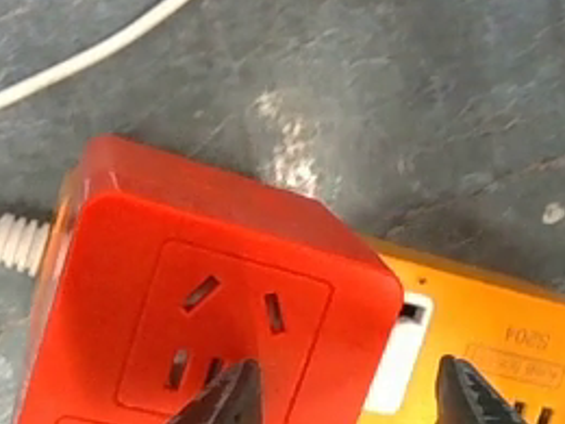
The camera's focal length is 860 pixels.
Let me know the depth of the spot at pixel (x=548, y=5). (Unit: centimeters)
It's 25.0 centimeters away.
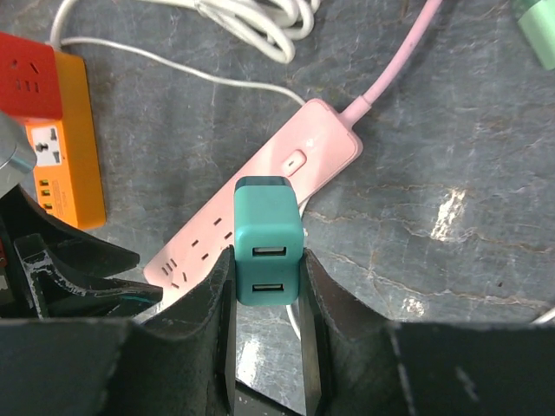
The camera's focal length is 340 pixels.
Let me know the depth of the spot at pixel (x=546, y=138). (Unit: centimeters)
It's 18.9 centimeters away.
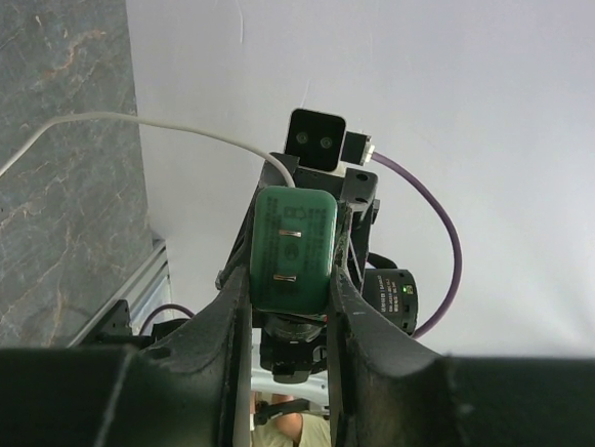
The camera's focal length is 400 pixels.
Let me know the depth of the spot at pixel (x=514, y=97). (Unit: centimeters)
It's 66.0 centimeters away.
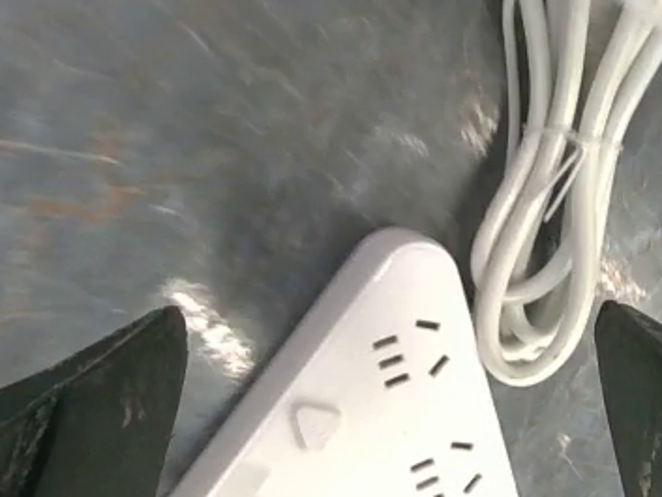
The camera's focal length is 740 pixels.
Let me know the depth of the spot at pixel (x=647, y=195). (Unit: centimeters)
It's 25.8 centimeters away.
